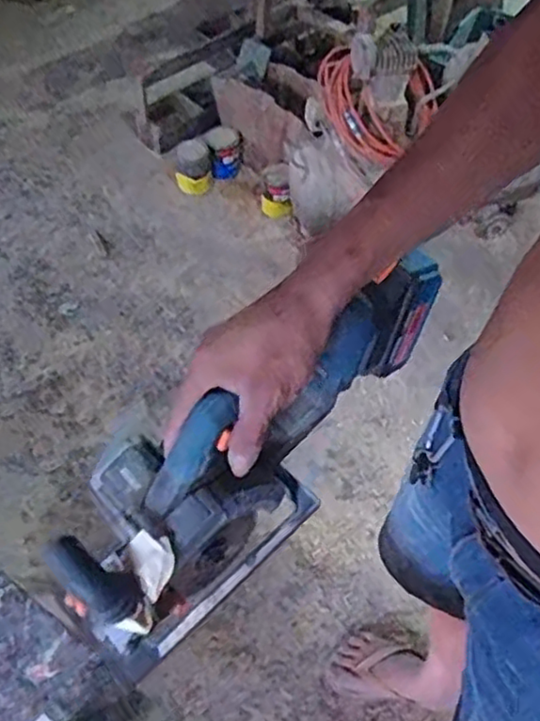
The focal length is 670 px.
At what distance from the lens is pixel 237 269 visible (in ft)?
6.142

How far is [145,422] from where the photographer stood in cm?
157.5

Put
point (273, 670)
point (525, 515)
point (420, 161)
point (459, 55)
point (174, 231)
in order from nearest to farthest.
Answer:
point (525, 515)
point (420, 161)
point (273, 670)
point (459, 55)
point (174, 231)

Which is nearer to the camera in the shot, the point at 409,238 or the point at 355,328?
the point at 409,238

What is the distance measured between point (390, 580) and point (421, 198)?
42.10 inches

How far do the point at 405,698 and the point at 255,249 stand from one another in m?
1.202

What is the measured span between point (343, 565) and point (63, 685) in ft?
2.740

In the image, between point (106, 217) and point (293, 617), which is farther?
point (106, 217)

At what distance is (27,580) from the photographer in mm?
1349

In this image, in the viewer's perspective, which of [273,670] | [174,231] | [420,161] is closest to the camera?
[420,161]

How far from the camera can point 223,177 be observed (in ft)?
6.757

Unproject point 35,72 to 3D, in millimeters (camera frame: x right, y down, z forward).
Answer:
(-819, -1002, 2410)

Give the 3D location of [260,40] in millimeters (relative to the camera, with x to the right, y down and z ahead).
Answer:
(-28, -951, 2040)

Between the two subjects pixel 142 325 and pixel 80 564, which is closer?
pixel 80 564

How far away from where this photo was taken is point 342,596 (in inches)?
53.79

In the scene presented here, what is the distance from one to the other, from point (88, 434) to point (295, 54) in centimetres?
155.3

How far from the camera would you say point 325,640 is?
1.314 metres

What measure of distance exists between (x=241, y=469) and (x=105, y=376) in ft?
4.018

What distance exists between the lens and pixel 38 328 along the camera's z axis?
1.753 metres

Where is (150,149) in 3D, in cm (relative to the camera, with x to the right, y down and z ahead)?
(-37.2, -65.6, 213.3)

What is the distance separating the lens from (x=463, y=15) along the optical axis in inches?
84.32

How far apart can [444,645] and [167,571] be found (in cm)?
77.8

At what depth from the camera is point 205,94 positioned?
219.7cm
